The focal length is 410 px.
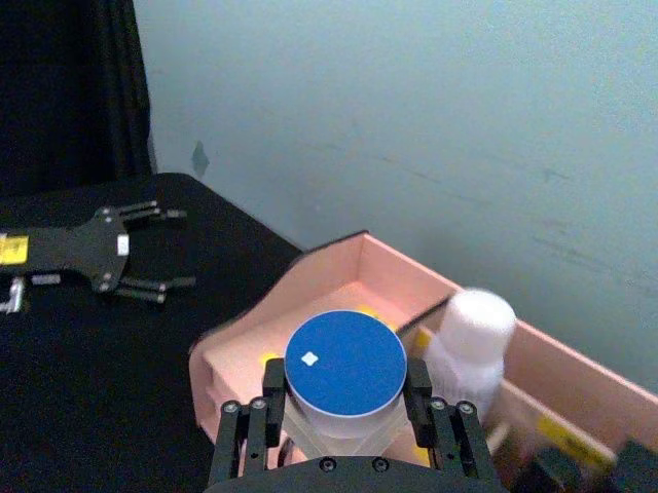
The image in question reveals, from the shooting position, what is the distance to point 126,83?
83.1cm

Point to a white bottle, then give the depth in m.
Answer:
(468, 339), 0.210 m

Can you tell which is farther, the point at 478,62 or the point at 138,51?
the point at 138,51

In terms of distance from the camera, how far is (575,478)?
20.9cm

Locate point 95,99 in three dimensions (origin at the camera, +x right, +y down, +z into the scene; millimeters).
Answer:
(-483, -309, 839)

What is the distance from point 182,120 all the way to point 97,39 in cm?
22.8

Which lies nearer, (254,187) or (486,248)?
(486,248)

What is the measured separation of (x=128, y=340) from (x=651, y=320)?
480mm

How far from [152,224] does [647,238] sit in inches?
16.25

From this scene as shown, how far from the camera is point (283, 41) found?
0.525 meters

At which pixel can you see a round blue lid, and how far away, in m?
(345,365), 0.150 m

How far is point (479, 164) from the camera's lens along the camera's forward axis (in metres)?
0.382

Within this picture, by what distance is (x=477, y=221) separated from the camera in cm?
40.1

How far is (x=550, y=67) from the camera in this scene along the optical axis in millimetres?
315

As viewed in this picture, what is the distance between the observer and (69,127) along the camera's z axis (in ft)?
2.731

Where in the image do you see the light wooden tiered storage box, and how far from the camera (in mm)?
[343,268], 392 mm

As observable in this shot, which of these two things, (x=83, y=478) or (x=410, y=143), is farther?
(x=410, y=143)

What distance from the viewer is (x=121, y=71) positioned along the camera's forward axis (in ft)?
2.687

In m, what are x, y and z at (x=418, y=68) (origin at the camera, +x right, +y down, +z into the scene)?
(0.091, -0.176, 0.397)

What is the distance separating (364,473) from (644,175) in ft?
1.034
